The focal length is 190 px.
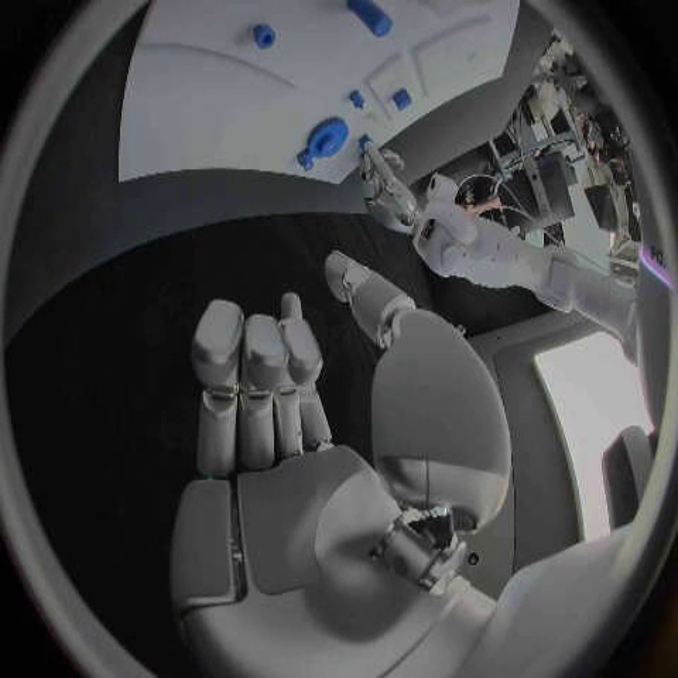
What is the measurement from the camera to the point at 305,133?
194 mm

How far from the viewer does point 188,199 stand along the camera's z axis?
0.586 ft

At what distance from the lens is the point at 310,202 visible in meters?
0.41

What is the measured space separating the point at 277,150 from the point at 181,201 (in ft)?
0.45

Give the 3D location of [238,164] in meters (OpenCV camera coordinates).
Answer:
(-0.119, -0.173, 0.181)

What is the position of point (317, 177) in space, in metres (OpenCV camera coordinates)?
(-0.032, -0.251, 0.318)

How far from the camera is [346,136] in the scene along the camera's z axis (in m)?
0.22

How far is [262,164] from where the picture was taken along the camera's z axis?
207mm

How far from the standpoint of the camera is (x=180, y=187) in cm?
15.2

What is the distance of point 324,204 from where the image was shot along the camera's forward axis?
0.47 meters

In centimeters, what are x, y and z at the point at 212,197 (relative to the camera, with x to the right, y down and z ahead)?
(-17.0, -16.0, 20.7)

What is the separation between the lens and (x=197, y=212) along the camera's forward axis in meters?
0.21

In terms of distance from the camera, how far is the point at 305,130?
0.621 ft

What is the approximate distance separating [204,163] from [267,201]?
0.564 feet

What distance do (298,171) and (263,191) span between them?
0.214ft
